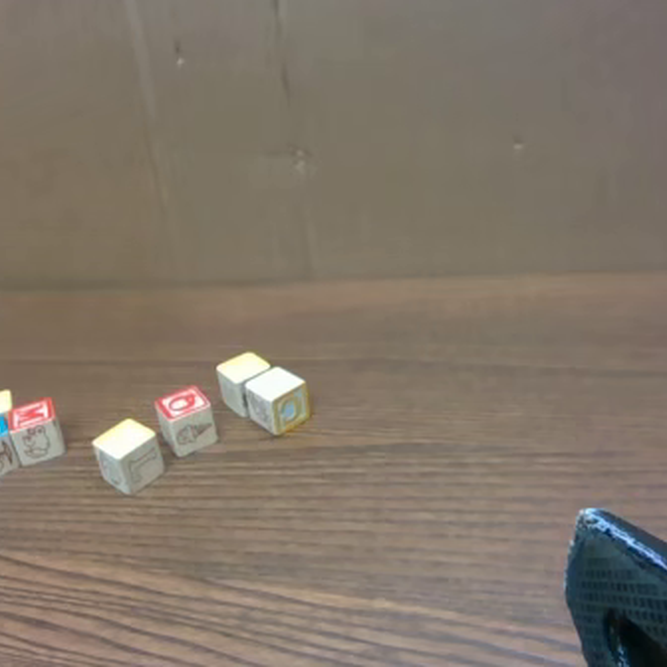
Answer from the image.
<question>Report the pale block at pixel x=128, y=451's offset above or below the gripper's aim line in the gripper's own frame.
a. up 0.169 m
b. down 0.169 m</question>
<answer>b</answer>
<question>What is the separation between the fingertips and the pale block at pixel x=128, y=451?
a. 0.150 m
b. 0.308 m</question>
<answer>b</answer>
